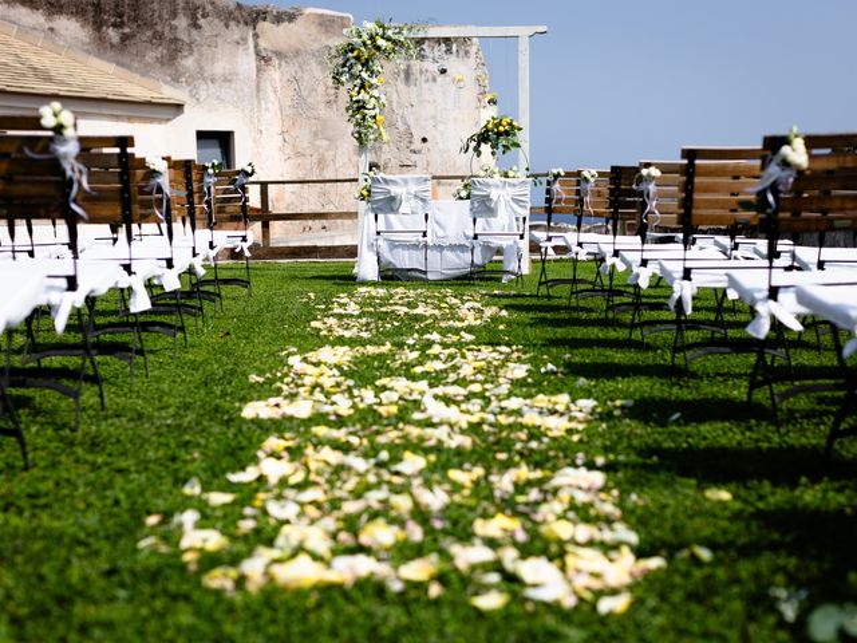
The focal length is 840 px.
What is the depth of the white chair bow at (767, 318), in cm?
348.4
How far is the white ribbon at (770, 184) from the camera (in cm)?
362.9
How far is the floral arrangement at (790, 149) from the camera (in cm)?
353.9
